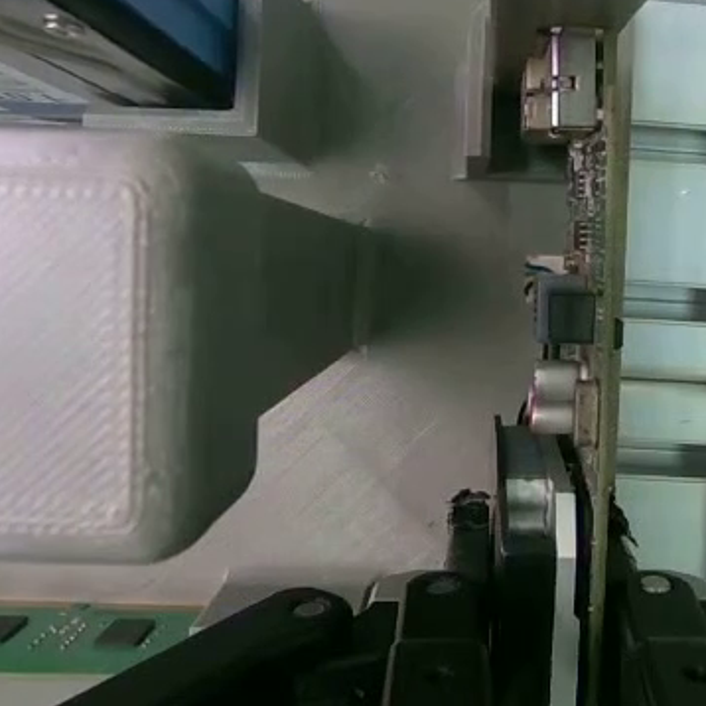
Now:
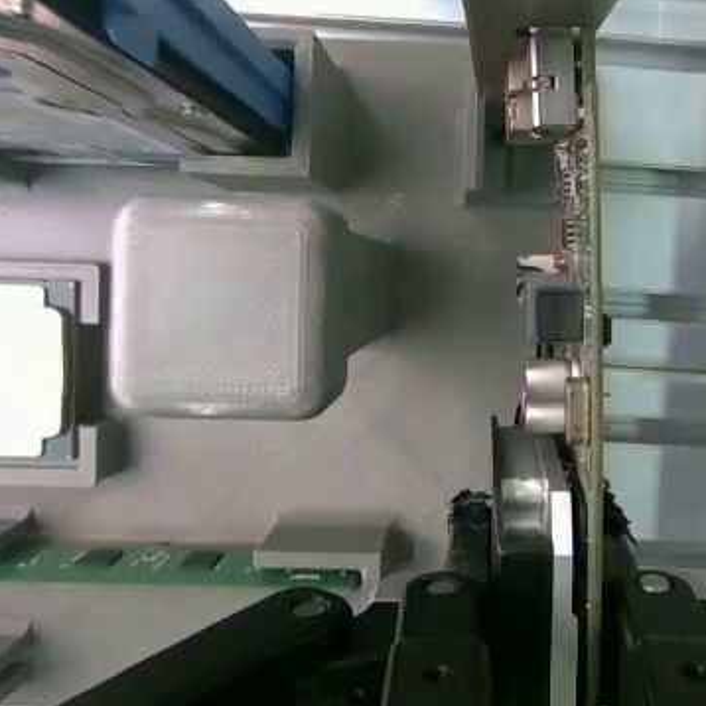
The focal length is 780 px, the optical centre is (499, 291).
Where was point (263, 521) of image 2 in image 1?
[209, 579]
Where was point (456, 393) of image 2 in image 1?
[454, 415]
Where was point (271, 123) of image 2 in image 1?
[205, 62]
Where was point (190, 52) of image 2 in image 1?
out of view
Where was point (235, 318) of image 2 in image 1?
out of view
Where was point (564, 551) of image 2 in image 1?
moved
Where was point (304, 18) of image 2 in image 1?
out of view
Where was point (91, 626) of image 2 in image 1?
out of view
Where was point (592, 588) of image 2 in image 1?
on the gripper
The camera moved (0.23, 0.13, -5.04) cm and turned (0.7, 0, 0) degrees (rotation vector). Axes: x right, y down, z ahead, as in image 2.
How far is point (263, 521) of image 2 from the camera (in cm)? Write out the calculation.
In image 1: (209, 579)
Lens distortion: small
Without the rotation = (209, 579) rotated by (-0.7, 0, 0) degrees = (208, 590)
Shift in y = 590 - 521 = 69 px
Pixels from centre = 590 - 291 = 299 px
Depth = (focal length * move down - pixels from centre * move ahead) / shift = (780 * 0.13 - 299 * (-5.04)) / 69 = (101.4 - (-1506.96)) / 69 = 1608.36 / 69 = 23.3 cm
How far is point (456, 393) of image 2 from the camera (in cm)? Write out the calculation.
In image 1: (454, 415)
Lens distortion: small
Without the rotation = (454, 415) rotated by (-0.7, 0, 0) degrees = (454, 425)
Shift in y = 425 - 393 = 32 px
Pixels from centre = 425 - 291 = 134 px
Depth = (focal length * move down - pixels from centre * move ahead) / shift = (780 * 0.13 - 134 * (-5.04)) / 32 = (101.4 - (-675.36)) / 32 = 776.76 / 32 = 24.3 cm
